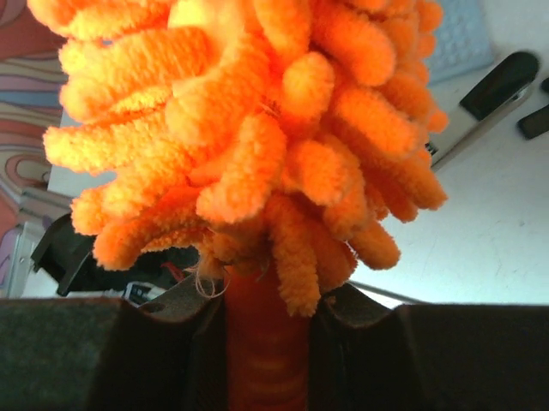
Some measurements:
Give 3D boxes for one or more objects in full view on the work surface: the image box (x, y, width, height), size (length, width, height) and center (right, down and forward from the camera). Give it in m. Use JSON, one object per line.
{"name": "black stapler", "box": [426, 51, 114, 114], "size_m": [0.110, 0.031, 0.062], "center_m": [0.187, -0.085, 0.313]}

